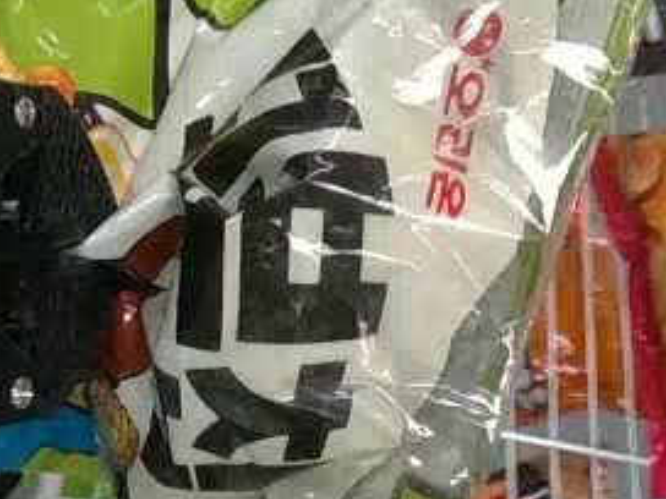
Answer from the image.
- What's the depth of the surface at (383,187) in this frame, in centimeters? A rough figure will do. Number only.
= 16
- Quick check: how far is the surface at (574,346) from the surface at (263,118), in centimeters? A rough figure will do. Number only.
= 43
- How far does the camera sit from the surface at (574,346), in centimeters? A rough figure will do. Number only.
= 56
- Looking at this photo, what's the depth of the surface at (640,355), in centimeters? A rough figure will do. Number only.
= 43
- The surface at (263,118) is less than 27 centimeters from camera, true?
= Yes.
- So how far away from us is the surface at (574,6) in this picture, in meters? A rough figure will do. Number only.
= 0.17
